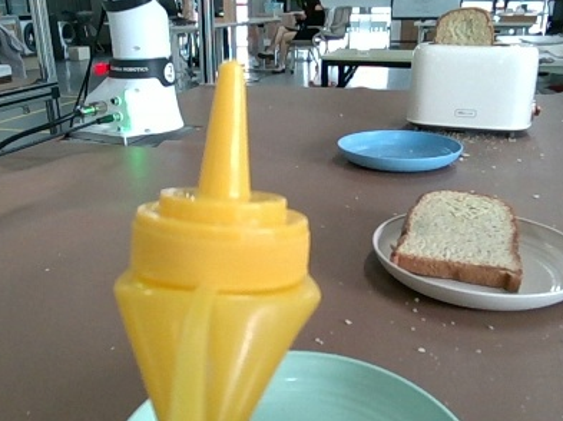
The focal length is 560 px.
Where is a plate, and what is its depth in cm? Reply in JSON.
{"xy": [335, 408], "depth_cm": 35.1}
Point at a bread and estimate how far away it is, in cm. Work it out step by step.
Position in the image: (460, 236)
Endpoints: (404, 226), (517, 247)
Size in the image = sqrt((517 - 404)^2 + (247 - 226)^2) = 115 px
Real size: about 10.6 cm
Depth = focal length * real size / size in the image = 560 * 10.6 / 115 = 51.6 cm
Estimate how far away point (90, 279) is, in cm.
53.7
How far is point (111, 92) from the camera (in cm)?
106.8
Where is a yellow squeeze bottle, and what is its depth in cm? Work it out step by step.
Position in the image: (215, 294)
Endpoints: (115, 286), (291, 343)
Size in the image = sqrt((291 - 115)^2 + (343 - 286)^2) = 185 px
Real size: about 4.0 cm
Depth = focal length * real size / size in the image = 560 * 4.0 / 185 = 12.1 cm
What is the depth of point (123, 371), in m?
0.40
